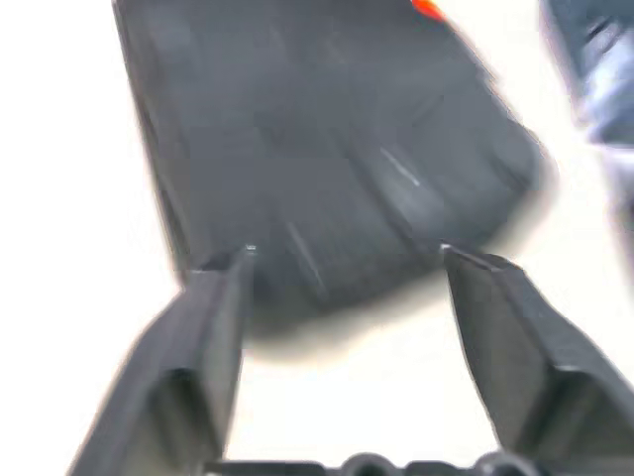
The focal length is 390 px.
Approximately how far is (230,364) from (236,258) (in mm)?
24

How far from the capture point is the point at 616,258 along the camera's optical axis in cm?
17.8

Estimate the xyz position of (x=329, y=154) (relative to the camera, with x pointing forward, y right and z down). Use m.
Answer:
(0.169, 0.006, -0.037)

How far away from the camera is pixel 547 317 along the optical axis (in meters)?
0.067

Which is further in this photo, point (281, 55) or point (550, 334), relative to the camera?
point (281, 55)

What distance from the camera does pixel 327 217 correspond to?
156 mm

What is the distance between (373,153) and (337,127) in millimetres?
20

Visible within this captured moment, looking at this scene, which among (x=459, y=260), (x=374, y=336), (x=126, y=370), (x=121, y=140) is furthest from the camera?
(x=121, y=140)

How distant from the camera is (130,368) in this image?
0.062m

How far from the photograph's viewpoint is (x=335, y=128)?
17.6 centimetres

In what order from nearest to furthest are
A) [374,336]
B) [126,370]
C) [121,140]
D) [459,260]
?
[126,370] → [459,260] → [374,336] → [121,140]

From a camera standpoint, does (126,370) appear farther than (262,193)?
No

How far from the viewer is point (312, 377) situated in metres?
0.144

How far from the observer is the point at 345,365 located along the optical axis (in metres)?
0.147

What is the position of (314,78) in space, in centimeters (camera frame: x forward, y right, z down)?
(19.1, -0.1, -7.9)

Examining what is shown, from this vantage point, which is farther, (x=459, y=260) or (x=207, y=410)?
(x=459, y=260)

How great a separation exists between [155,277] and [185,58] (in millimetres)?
111

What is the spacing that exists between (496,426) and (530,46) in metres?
0.261

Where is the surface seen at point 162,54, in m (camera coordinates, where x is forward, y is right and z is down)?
(0.194, -0.077, -0.093)

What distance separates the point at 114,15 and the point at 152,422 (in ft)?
0.764

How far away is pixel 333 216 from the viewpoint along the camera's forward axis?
0.158 metres

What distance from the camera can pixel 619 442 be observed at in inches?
2.28
